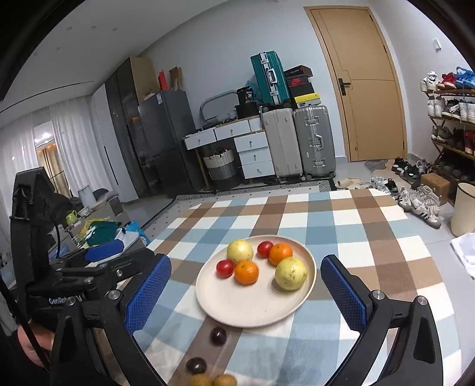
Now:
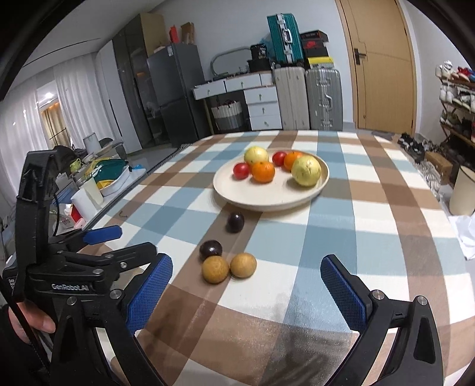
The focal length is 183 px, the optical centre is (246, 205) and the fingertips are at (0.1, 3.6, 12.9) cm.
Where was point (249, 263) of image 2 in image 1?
[229, 384]
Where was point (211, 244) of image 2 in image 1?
[196, 361]
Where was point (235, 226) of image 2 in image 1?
[218, 341]
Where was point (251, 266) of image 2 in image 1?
out of view
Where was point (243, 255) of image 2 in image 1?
[224, 378]
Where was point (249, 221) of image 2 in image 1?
[232, 334]
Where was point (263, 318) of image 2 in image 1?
out of view
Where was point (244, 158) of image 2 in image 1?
[227, 254]
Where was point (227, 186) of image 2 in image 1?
[210, 291]
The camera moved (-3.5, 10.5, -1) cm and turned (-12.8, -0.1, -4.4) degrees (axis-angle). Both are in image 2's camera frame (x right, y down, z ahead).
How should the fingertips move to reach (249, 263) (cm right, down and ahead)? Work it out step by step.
In image 1: (229, 384)
Lens distortion: too large to triangulate
Estimated depth ~ 17.7 cm
Right of the camera ~ 0.3 cm
Down from the camera ~ 5.8 cm
Offset = (right, down, depth) - fingertips = (0.3, 5.8, 17.7) - (0.1, 3.6, 12.9) = (0.2, 2.2, 4.8) cm
Would the fingertips close on that exact spot? no
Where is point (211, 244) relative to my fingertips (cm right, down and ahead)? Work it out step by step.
In image 1: (196, 361)
Lens distortion: too large to triangulate
Estimated depth ~ 20.3 cm
Right of the camera = (x - centre x) * depth / focal length = (211 - 246) * 20.3 / 183 = -3.9 cm
Down from the camera = (y - centre y) * depth / focal length = (244 - 205) * 20.3 / 183 = 4.3 cm
Offset = (right, down, depth) - fingertips = (-3.9, 4.3, 20.3) - (0.1, 3.6, 12.9) = (-4.0, 0.7, 7.4) cm
Would the fingertips close on that exact spot? no
